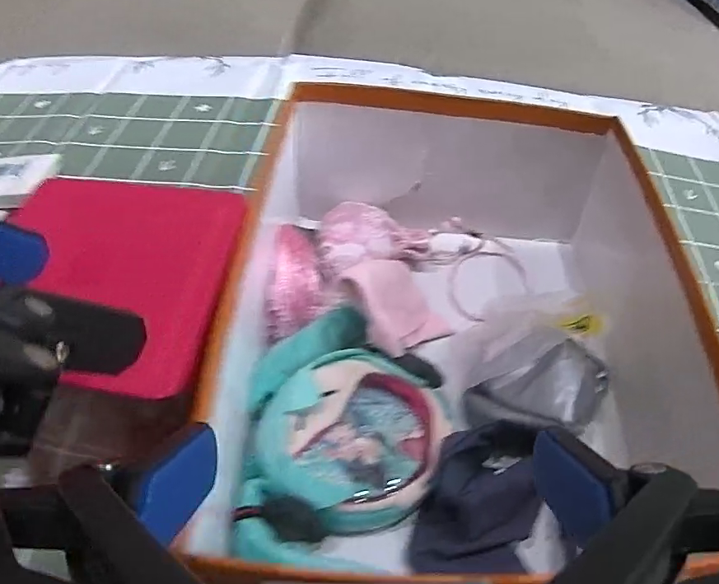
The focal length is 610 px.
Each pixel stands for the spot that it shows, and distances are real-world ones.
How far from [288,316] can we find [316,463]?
9.5 cm

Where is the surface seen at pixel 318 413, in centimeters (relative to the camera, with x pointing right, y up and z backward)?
(-2.0, -5.9, -29.9)

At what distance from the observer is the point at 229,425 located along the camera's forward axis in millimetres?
241

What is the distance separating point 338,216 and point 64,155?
273 millimetres

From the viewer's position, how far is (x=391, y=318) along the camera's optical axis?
34.4 centimetres

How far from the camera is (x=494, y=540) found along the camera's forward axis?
10.30 inches

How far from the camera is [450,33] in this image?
0.695m

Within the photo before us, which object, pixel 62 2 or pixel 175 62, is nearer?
pixel 175 62

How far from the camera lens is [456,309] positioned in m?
0.386

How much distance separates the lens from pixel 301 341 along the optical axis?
326mm

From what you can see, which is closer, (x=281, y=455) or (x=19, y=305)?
(x=19, y=305)

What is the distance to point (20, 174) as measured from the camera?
43.4 centimetres

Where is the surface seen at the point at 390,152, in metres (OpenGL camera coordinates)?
(0.020, 0.088, -0.386)

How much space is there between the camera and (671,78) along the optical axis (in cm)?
67.8

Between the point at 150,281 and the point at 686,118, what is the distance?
2.021 ft

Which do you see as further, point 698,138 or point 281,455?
point 698,138

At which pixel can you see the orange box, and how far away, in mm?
(676,259), 272 mm

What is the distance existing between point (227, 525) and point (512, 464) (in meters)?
0.137
